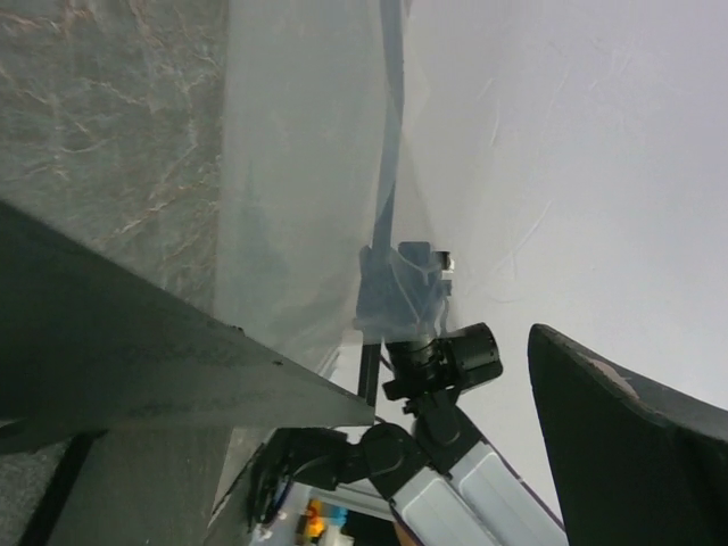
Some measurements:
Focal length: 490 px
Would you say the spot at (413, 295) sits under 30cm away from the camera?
No.
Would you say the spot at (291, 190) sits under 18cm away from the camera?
No.
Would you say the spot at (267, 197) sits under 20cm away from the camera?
No.
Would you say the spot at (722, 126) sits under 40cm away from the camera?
No.
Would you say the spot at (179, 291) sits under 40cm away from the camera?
Yes.
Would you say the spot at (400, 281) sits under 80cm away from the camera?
Yes.
